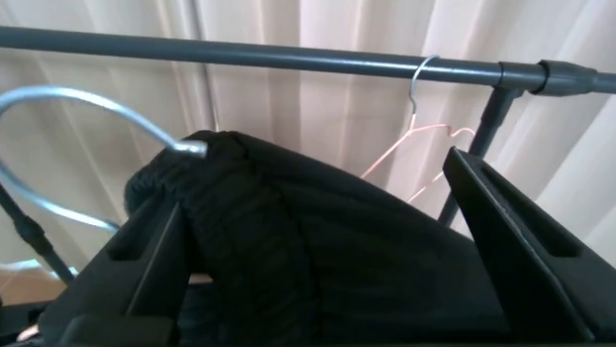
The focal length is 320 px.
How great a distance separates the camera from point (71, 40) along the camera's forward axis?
32.0cm

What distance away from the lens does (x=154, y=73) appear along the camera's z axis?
24.19 inches

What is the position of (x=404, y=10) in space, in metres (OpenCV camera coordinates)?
(0.149, -0.252, 0.492)

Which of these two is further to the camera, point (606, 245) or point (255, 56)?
point (606, 245)

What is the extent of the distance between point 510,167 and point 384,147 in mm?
262

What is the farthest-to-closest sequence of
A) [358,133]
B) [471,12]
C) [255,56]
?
[358,133]
[471,12]
[255,56]

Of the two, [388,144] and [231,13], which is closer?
[231,13]

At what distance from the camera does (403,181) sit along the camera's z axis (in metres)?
0.766

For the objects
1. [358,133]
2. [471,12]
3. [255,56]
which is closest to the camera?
[255,56]

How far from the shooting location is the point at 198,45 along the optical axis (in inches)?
12.40

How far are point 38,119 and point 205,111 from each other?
0.383 metres

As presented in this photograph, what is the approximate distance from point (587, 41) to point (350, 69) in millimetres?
440

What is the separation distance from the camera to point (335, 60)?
0.312m

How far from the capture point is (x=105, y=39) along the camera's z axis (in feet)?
1.049

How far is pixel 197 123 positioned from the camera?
2.267 feet

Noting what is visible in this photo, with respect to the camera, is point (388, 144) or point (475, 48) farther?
point (388, 144)

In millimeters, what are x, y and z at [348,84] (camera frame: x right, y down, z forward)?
(77, -171, 619)

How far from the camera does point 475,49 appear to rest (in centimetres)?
51.9

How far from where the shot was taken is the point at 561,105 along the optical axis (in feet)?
1.865

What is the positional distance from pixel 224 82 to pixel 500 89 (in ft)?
1.586

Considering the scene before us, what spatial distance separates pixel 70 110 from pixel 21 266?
34.85 inches

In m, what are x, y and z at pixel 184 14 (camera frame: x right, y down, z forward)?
(-0.206, -0.265, 0.528)

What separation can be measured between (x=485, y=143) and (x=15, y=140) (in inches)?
37.85
